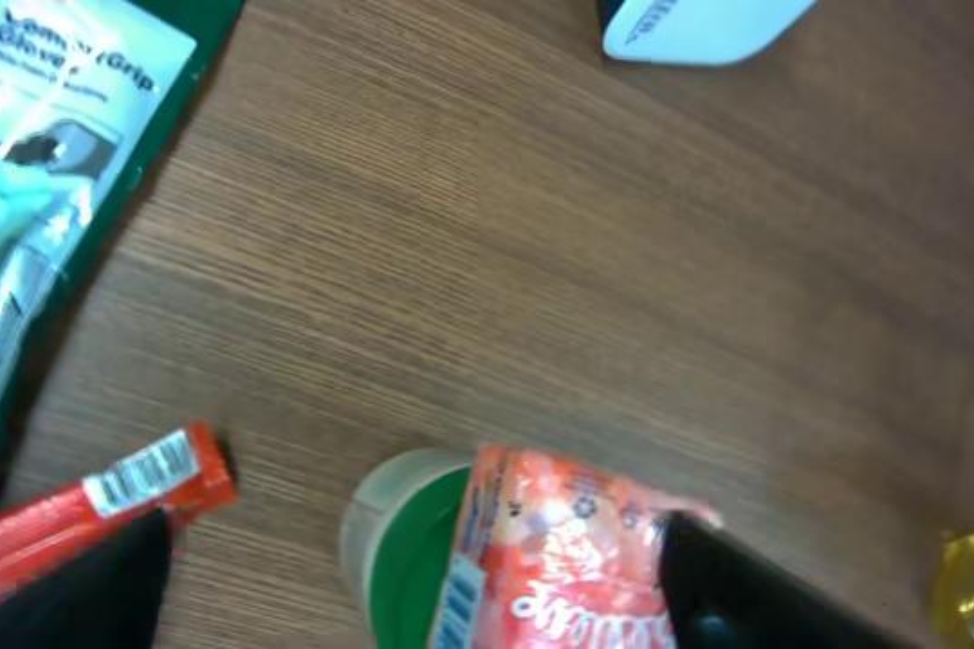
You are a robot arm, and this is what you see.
Prompt: How far left or right of the fingertips is the yellow bottle? Use inches. Answer in JSON. Positive means right.
Response: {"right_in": 10.2}

Prompt: If the hand keeps moving straight where it points, how far until the fingertips are level with the yellow bottle? Use inches. Answer in JSON.
Response: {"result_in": 5.1}

Prompt: My camera shows the yellow bottle; should I move up or down in this frame to point straight at it? Answer in JSON.
Response: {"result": "down"}

